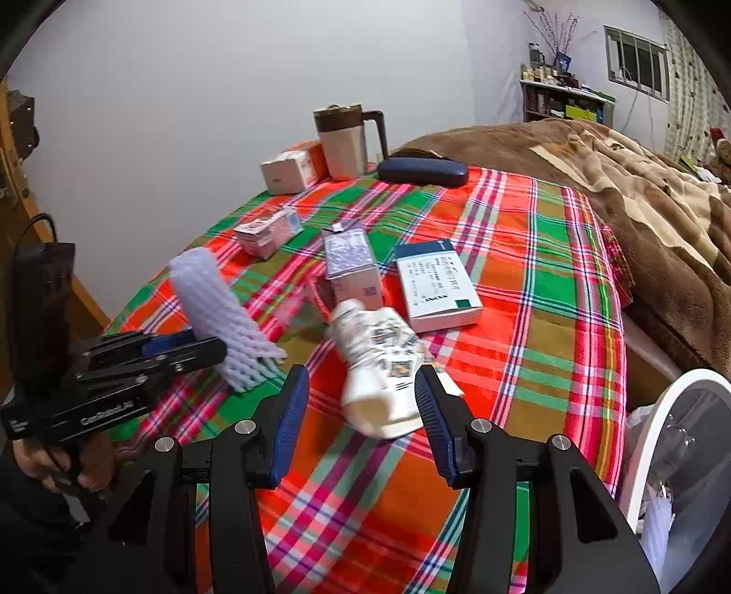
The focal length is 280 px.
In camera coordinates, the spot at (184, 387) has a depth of 8.3 inches.
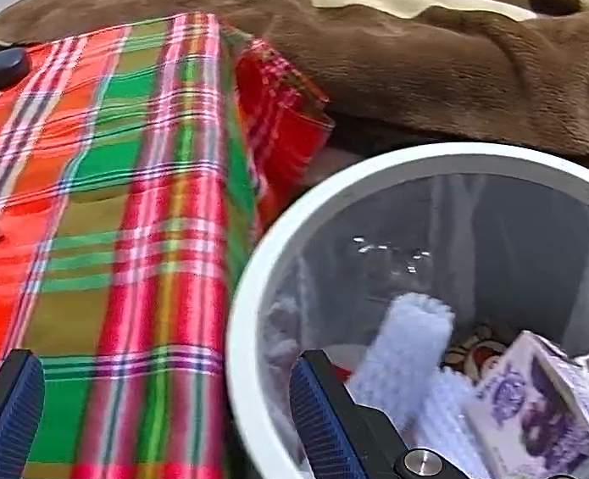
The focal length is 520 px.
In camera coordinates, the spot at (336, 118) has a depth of 20.4 inches.
